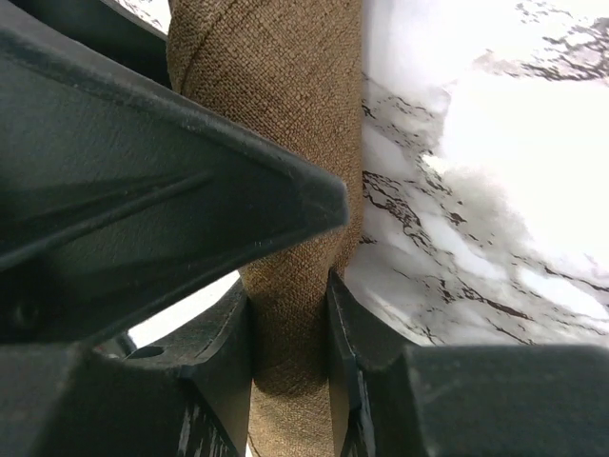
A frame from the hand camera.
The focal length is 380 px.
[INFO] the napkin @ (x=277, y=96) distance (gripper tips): 0.075 metres
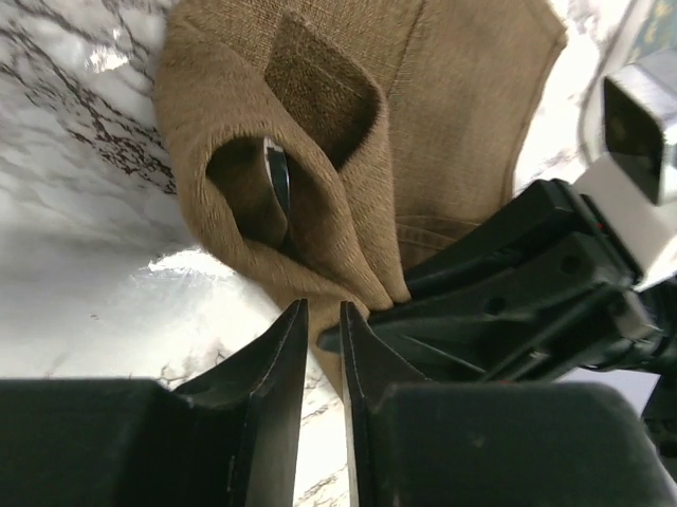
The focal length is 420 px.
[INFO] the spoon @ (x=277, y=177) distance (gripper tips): 0.056 metres
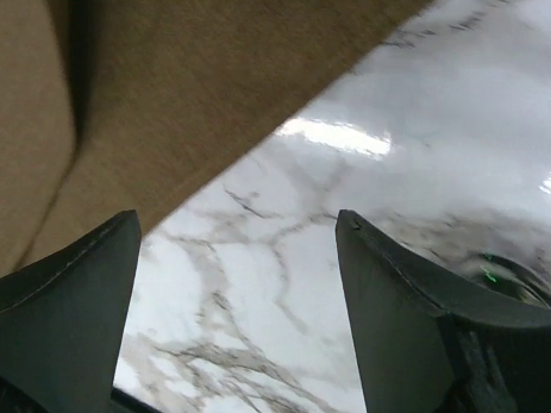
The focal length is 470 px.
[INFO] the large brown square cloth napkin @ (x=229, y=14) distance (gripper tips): 0.112 metres
